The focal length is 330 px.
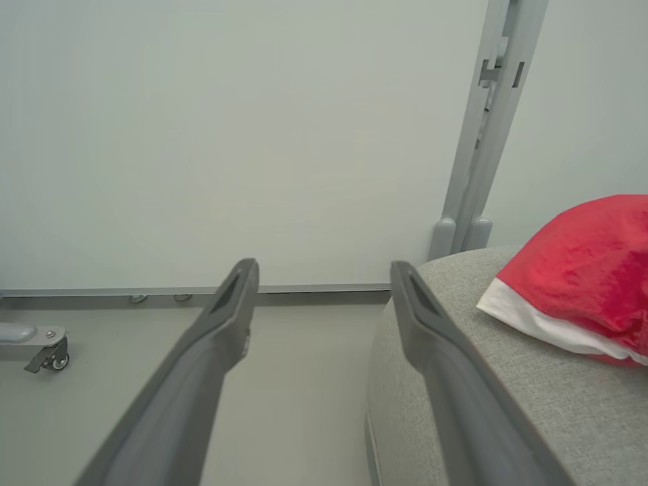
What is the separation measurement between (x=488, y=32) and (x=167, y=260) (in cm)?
67.6

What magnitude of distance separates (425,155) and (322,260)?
0.909 ft

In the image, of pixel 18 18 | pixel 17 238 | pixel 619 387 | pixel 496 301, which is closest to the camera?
pixel 619 387

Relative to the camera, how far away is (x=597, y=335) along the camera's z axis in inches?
8.69

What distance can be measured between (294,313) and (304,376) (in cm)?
16.5

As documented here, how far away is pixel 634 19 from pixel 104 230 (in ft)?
3.06

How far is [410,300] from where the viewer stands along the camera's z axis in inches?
3.59

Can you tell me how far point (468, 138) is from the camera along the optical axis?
0.56 m

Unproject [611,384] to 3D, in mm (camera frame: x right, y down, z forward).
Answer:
(187, 92, 214)

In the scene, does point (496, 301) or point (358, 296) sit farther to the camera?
point (358, 296)

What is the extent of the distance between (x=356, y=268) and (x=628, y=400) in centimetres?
50.6

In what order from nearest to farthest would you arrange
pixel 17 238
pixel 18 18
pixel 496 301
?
pixel 496 301 → pixel 18 18 → pixel 17 238

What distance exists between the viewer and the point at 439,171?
58.4cm

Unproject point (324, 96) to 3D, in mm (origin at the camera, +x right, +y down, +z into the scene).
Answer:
(1, -225, 506)

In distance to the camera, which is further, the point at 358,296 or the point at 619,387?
the point at 358,296

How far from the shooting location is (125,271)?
0.67 m

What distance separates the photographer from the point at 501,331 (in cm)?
26.6

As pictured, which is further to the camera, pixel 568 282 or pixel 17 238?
pixel 17 238

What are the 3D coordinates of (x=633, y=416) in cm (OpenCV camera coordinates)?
(18.6, 10.4, 19.6)

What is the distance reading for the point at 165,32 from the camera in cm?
44.5

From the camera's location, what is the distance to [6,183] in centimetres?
54.6

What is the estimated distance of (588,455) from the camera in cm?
18.6

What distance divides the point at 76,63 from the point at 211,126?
0.21m
